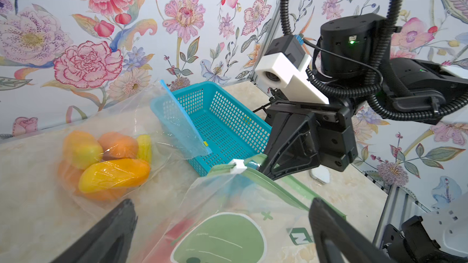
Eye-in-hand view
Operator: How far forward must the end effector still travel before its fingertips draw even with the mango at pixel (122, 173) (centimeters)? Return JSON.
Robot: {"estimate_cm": 18.1}
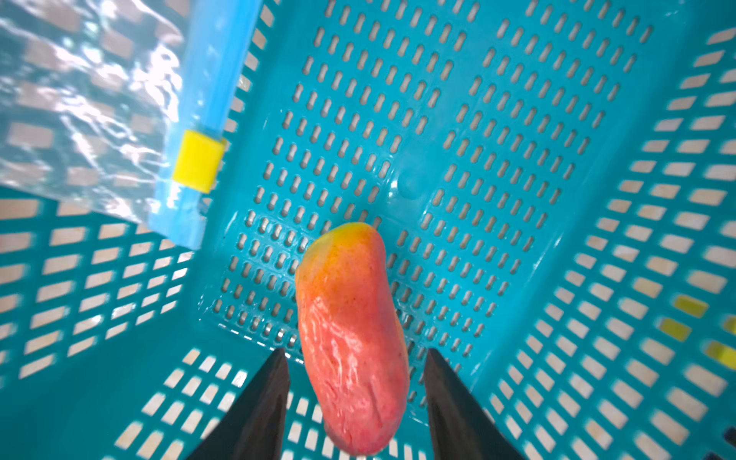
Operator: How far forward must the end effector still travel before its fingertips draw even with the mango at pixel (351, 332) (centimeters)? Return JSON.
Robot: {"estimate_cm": 2.1}
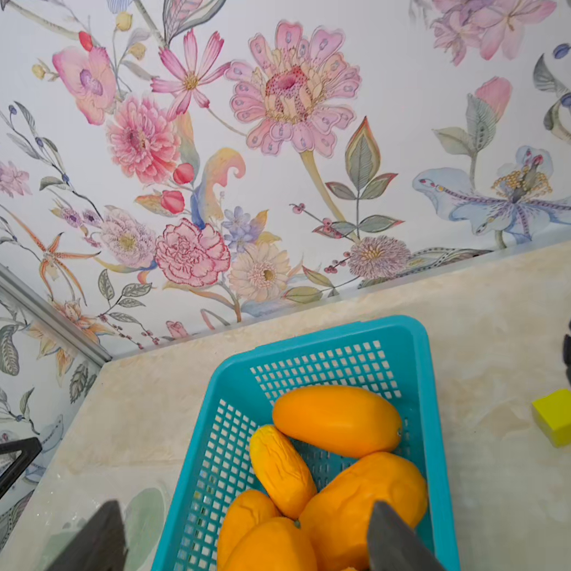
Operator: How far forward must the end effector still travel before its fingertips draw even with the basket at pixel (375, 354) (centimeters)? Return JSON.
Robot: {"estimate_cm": 28.1}
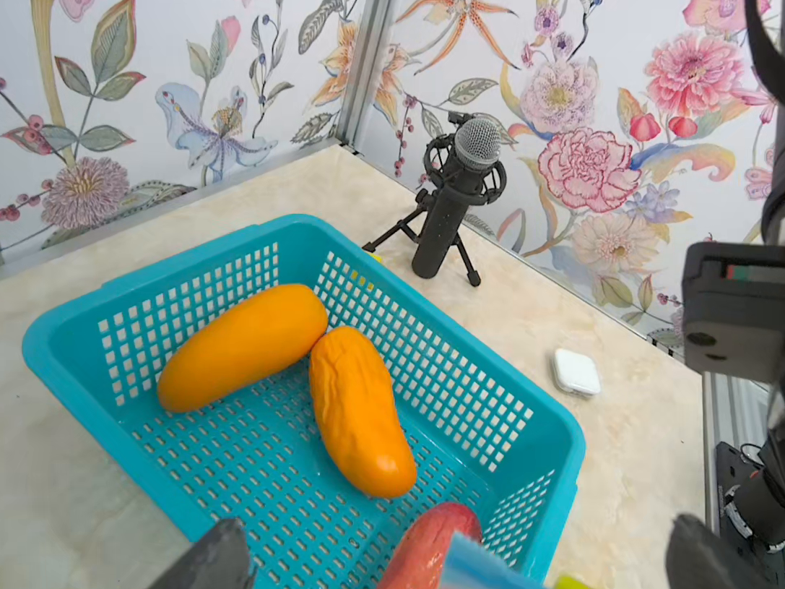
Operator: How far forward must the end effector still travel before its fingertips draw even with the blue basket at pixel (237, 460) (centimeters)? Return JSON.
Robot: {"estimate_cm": 22.3}
